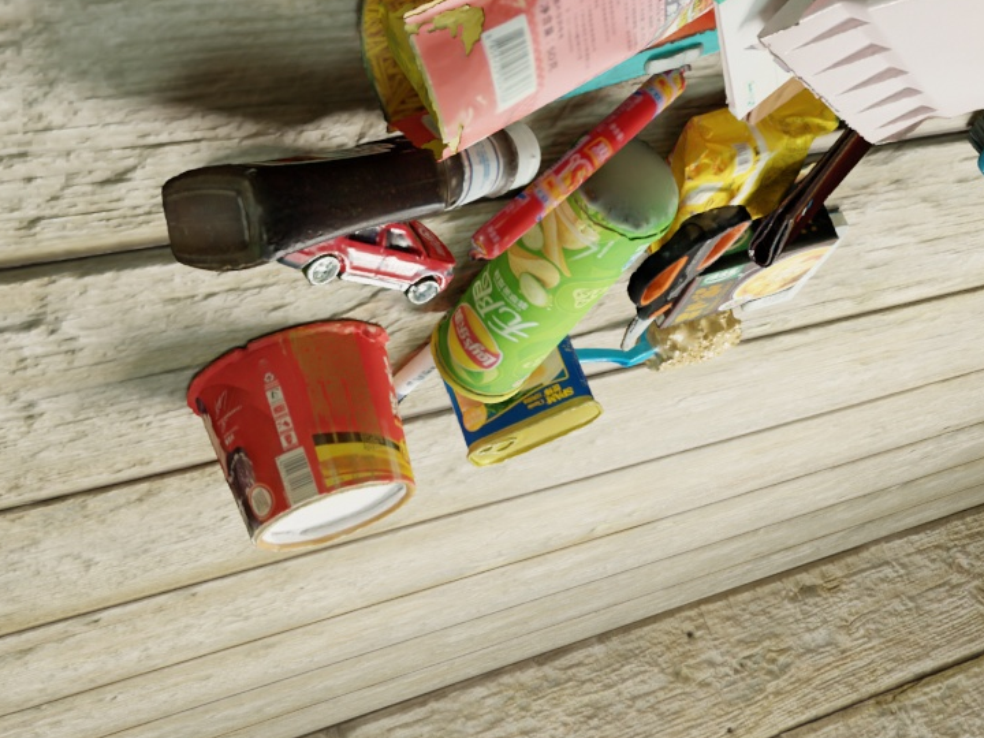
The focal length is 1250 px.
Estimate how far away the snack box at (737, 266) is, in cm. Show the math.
Edges: (657, 325), (842, 215)
Actual span across the view: about 15.3 cm
Span in the image = sqrt((842 - 657)^2 + (325 - 215)^2) = 215 px
Depth = focal length * actual span / span in the image = 1250 * 15.3 / 215 = 89.0 cm
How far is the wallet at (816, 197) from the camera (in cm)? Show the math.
Edges: (862, 136), (751, 259)
Actual span across the view: about 10.2 cm
Span in the image = sqrt((862 - 751)^2 + (259 - 136)^2) = 166 px
Depth = focal length * actual span / span in the image = 1250 * 10.2 / 166 = 76.8 cm
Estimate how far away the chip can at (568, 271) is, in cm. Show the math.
Edges: (659, 155), (449, 384)
Actual span across the view: about 18.8 cm
Span in the image = sqrt((659 - 449)^2 + (384 - 155)^2) = 311 px
Depth = focal length * actual span / span in the image = 1250 * 18.8 / 311 = 75.6 cm
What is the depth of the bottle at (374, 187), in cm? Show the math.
Edges: (166, 223), (539, 170)
Actual span across the view: about 17.3 cm
Span in the image = sqrt((539 - 166)^2 + (223 - 170)^2) = 377 px
Depth = focal length * actual span / span in the image = 1250 * 17.3 / 377 = 57.4 cm
